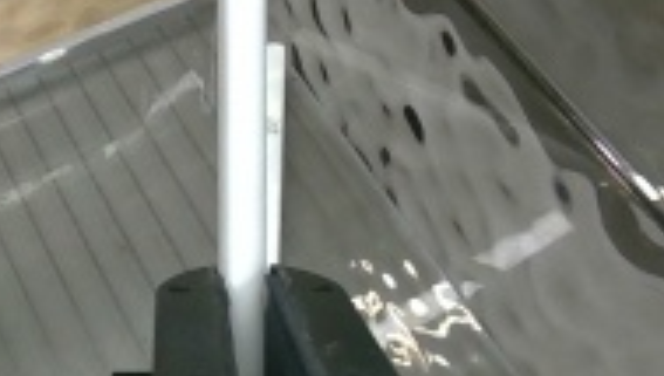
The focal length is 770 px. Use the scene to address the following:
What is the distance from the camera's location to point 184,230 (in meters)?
0.21

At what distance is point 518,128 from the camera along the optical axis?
0.16 meters

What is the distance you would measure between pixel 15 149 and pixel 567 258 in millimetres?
149

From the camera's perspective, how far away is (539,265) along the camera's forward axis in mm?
171

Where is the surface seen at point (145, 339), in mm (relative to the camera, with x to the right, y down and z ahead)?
(-47, 38, 188)

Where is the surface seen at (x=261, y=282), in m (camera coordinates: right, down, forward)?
(-0.009, 0.012, 0.093)

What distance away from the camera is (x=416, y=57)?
182 millimetres

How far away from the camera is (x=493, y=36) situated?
158 millimetres

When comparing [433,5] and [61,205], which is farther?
[61,205]

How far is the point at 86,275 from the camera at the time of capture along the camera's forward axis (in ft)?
0.64

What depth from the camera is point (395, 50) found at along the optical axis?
0.19 metres

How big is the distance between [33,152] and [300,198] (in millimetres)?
79

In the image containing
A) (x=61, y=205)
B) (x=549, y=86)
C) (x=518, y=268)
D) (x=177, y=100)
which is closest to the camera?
(x=549, y=86)

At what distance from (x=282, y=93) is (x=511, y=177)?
0.285 feet

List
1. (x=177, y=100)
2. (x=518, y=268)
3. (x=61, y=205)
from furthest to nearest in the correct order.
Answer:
1. (x=177, y=100)
2. (x=61, y=205)
3. (x=518, y=268)

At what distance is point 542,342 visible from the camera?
180 mm

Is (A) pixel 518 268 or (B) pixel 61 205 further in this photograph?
(B) pixel 61 205

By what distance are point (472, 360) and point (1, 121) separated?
5.84 inches

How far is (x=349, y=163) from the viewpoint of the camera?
0.731 ft

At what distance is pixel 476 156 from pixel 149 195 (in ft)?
0.29

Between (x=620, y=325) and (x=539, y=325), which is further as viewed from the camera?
(x=539, y=325)

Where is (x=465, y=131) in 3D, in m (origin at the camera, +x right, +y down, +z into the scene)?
(0.028, -0.012, 0.175)

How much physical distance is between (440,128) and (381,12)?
30mm
